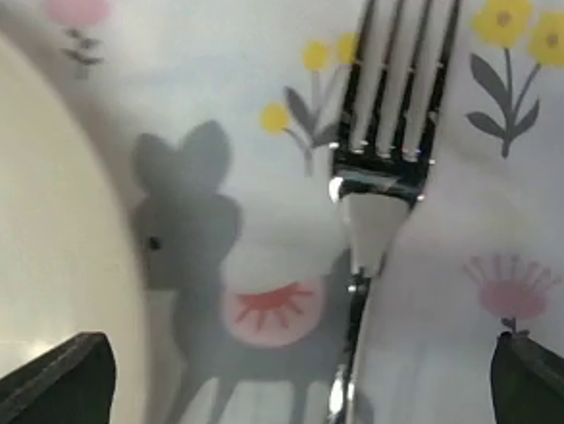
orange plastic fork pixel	not found
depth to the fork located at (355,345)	20.1 cm
